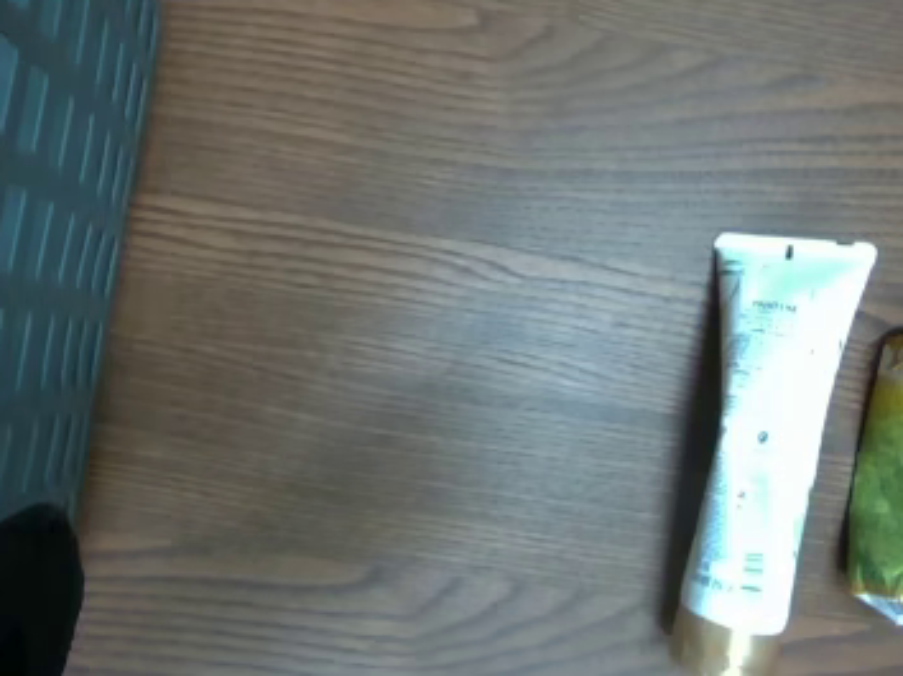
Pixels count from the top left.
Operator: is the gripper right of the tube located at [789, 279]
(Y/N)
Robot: N
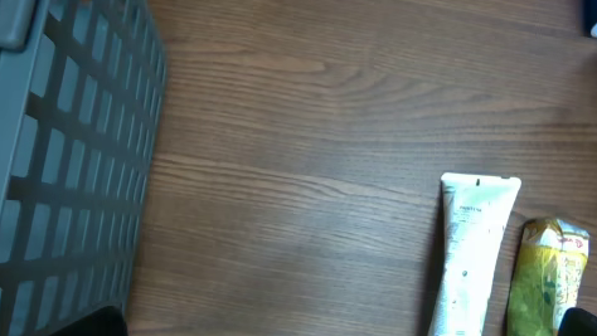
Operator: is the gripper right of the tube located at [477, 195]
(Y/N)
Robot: N
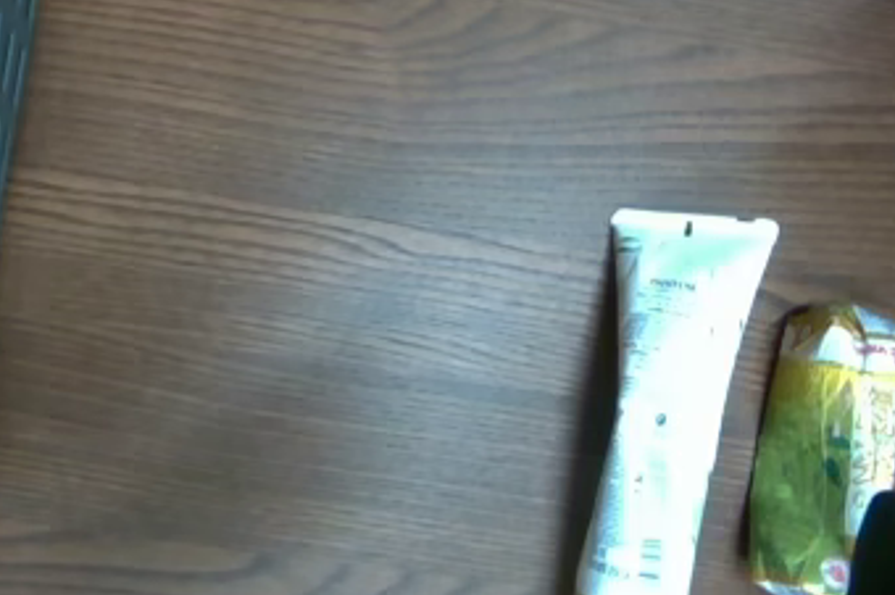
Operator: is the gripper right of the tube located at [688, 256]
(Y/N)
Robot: N
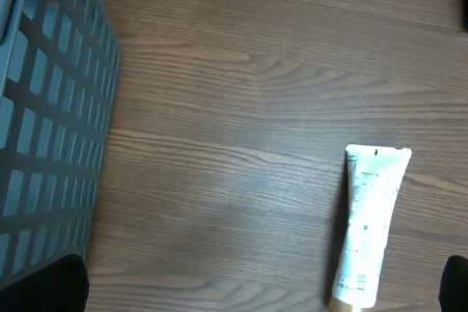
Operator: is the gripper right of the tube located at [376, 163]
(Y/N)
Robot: N
